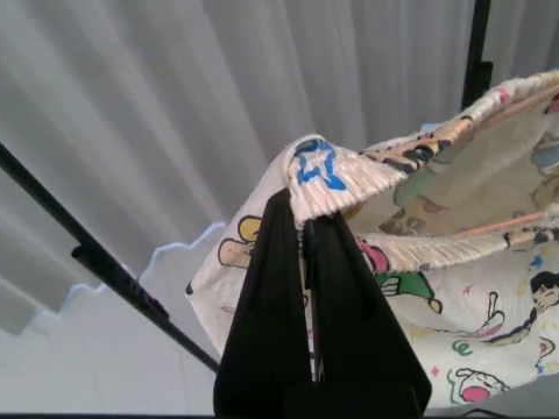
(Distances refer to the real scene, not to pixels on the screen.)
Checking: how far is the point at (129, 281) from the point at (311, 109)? Just about 87.2 centimetres.
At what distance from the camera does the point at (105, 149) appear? Depth: 117.9 centimetres.
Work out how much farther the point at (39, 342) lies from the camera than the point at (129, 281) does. The point at (39, 342) is farther by 70.4 centimetres.
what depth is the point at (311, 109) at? Around 131.0 centimetres.
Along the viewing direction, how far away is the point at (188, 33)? The camera is 103.6 centimetres from the point at (188, 33).
